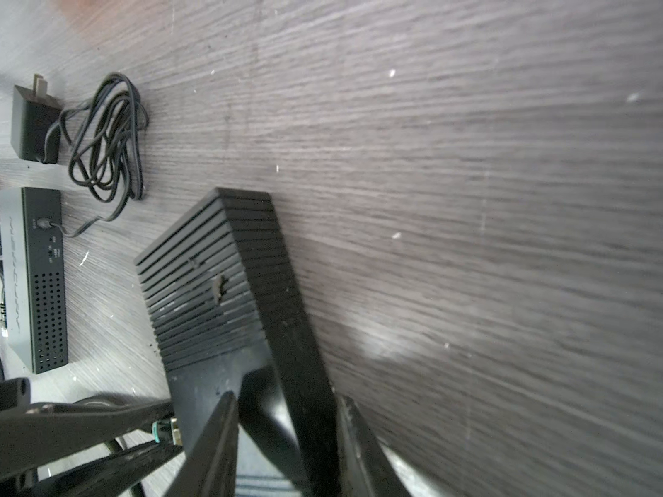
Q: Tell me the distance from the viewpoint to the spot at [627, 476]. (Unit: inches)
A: about 3 inches
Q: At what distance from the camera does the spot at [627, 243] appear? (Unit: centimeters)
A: about 7 centimeters
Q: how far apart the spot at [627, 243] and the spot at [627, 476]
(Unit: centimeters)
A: about 5 centimeters
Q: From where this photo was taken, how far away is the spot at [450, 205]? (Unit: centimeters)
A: about 8 centimeters
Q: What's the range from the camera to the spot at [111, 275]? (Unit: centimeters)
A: about 19 centimeters
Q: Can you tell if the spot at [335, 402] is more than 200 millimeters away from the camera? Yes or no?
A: no
